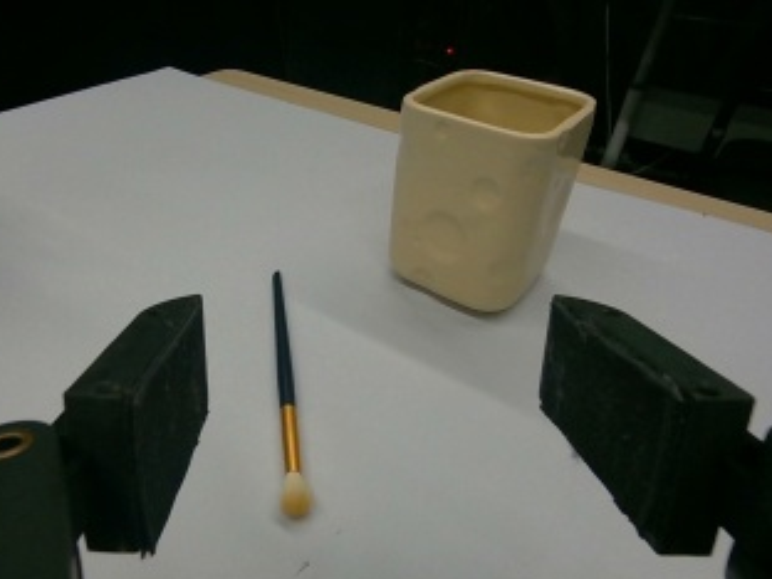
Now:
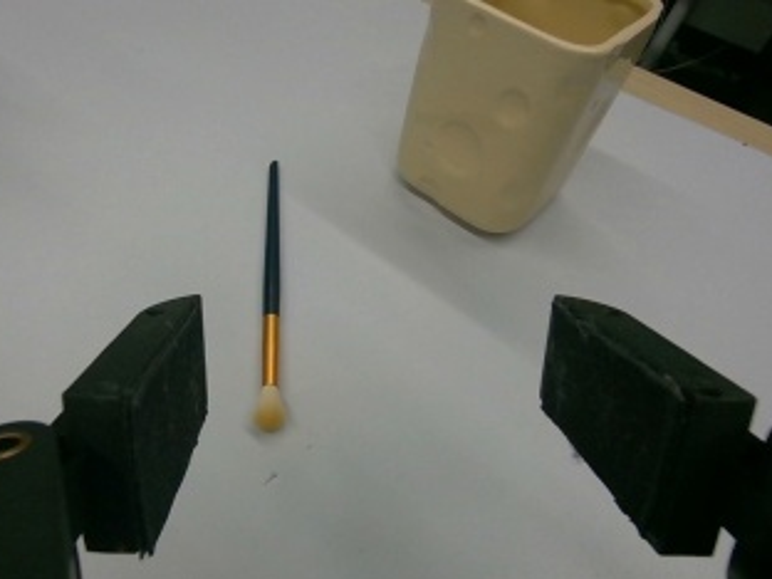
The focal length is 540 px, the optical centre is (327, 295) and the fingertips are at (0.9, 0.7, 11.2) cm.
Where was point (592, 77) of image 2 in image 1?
[548, 159]
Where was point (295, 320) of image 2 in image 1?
[311, 410]
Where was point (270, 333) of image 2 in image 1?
[288, 423]
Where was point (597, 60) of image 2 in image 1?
[549, 144]
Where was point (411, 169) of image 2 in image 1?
[404, 263]
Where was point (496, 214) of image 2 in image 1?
[487, 291]
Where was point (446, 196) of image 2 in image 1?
[439, 283]
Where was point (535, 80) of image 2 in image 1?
[500, 167]
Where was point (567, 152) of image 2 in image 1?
[543, 227]
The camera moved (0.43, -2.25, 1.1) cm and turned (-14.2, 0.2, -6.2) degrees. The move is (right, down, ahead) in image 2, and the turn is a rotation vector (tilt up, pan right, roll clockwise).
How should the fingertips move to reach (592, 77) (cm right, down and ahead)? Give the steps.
Match in image 1: (548, 159)
Lens distortion: small
With the camera's turn undone = (548, 159) rotated by (14.2, -0.2, 6.2) degrees = (589, 33)
Disparity in y = 33 - 77 = -44 px
Pixels from centre = 33 - 295 = -262 px
Depth = (focal length * move down - pixels from centre * move ahead) / disparity = (540 * (-2.25) - (-262) * 1.1) / (-44) = (-1215 - (-288.2)) / (-44) = -926.8 / (-44) = 21.1 cm
Right of the camera = (x - centre x) * depth / focal length = (592 - 327) * 21.1 / 540 = 10.4 cm
Down from the camera = (y - centre y) * depth / focal length = (77 - 295) * 21.1 / 540 = -8.5 cm
From the fingertips = (right, down, depth) - fingertips = (10.4, -8.5, 21.1) - (0.9, 0.7, 11.2) = (9.5, -9.2, 9.9) cm
Would the fingertips close on that exact spot? no
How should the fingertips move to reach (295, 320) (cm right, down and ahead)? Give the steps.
Match in image 1: (311, 410)
Lens distortion: small
With the camera's turn undone = (311, 410) rotated by (14.2, -0.2, 6.2) degrees = (305, 272)
Disparity in y = 272 - 320 = -48 px
Pixels from centre = 272 - 295 = -23 px
Depth = (focal length * move down - pixels from centre * move ahead) / disparity = (540 * (-2.25) - (-23) * 1.1) / (-48) = (-1215 - (-25.3)) / (-48) = -1189.7 / (-48) = 24.8 cm
Right of the camera = (x - centre x) * depth / focal length = (295 - 327) * 24.8 / 540 = -1.5 cm
Down from the camera = (y - centre y) * depth / focal length = (320 - 295) * 24.8 / 540 = 1.1 cm
From the fingertips = (right, down, depth) - fingertips = (-1.5, 1.1, 24.8) - (0.9, 0.7, 11.2) = (-2.4, 0.4, 13.6) cm
Would the fingertips close on that exact spot? no
